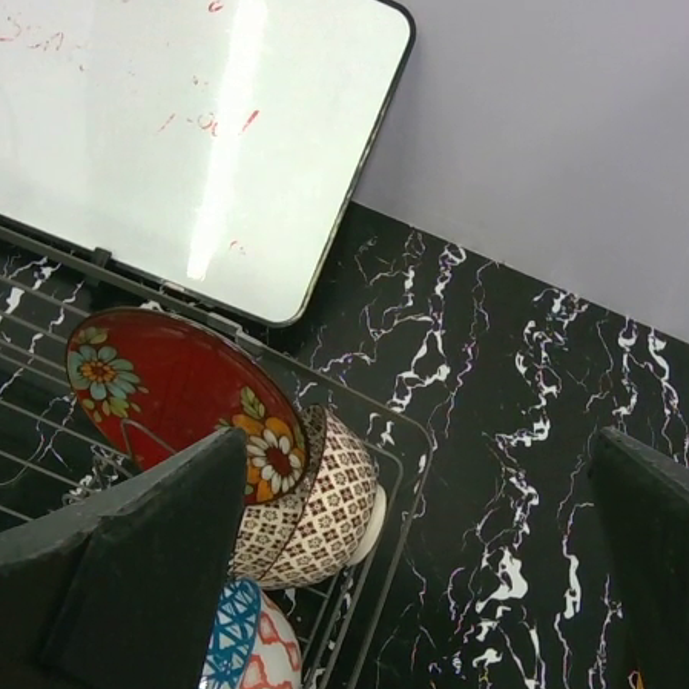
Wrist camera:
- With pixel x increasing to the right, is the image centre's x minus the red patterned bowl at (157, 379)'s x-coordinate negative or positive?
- Positive.
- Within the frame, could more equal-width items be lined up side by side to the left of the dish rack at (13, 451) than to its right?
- No.
